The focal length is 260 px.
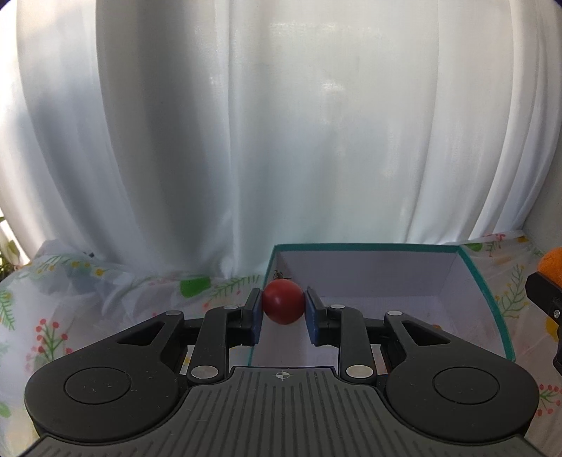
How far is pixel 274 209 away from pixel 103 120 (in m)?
0.277

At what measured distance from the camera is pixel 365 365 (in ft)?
0.207

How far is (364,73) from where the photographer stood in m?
0.287

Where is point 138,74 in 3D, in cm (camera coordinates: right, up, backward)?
(-17.4, 18.8, -23.7)

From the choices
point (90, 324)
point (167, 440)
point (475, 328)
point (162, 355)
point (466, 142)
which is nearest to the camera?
point (167, 440)

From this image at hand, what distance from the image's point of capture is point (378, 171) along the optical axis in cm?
37.6

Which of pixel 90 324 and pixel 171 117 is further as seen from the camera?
pixel 90 324

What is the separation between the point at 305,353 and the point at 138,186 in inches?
12.72

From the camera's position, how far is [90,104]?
0.842 feet

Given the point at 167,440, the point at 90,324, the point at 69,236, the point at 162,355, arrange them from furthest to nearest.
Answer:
the point at 69,236 → the point at 90,324 → the point at 162,355 → the point at 167,440

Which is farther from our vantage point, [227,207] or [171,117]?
[227,207]

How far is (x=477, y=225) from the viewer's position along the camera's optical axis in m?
0.461

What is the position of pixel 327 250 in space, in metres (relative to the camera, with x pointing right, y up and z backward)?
(0.062, -0.027, -0.362)

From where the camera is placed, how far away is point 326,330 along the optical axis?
0.313 feet

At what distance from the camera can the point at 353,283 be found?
0.390 m

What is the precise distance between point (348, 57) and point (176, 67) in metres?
0.214

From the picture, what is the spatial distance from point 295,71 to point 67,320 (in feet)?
1.570

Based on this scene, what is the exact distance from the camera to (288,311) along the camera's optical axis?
0.428ft

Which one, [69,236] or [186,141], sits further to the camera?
[69,236]

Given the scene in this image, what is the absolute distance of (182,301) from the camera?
413mm

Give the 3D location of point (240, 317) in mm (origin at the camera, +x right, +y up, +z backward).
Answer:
(-18, -35, -101)

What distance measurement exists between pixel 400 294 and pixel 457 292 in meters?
0.097

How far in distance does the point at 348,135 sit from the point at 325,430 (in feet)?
1.162
